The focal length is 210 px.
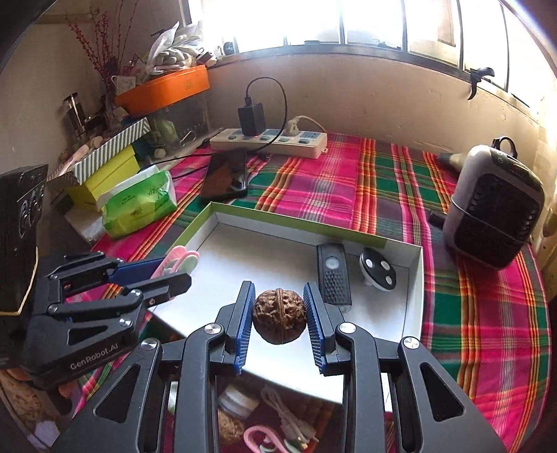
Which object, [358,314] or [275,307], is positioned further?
[358,314]

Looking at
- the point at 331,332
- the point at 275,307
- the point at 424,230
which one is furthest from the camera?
the point at 424,230

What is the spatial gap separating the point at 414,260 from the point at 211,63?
637mm

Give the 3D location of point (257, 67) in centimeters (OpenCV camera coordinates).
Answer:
(-5.0, -42.2, 42.4)

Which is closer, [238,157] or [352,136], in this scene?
[238,157]

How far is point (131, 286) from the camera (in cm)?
11.6

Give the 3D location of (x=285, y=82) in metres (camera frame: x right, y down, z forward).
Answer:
(0.020, -0.371, 0.433)

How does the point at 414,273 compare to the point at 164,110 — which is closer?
the point at 414,273

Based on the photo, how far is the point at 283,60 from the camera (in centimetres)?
39.1

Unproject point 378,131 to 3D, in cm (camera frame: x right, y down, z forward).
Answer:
(24.0, -24.2, 42.6)

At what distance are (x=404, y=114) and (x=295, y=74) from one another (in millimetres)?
271

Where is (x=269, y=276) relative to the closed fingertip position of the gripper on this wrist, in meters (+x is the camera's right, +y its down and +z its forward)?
(-0.009, 0.006, 0.082)

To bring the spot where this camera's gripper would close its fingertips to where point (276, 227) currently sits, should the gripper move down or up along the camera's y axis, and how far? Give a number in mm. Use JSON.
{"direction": "up", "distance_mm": 43}

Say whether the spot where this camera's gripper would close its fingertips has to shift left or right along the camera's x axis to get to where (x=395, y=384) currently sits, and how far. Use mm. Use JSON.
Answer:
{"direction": "right", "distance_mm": 44}

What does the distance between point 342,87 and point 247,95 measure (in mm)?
216

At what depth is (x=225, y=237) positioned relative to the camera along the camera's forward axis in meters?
0.256

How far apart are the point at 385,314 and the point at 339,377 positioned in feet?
0.229

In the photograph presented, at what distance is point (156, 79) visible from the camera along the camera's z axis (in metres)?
0.329

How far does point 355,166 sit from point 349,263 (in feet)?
0.679

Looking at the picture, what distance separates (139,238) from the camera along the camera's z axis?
281mm

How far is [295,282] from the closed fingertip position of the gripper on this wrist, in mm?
77

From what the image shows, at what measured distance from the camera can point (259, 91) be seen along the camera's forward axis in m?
0.468

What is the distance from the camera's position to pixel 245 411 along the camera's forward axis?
11.2cm

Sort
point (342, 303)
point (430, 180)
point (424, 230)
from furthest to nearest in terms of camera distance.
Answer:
point (430, 180) → point (424, 230) → point (342, 303)

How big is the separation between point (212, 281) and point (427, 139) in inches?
20.67

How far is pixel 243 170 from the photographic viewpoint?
0.345m

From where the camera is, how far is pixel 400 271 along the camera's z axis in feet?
0.628
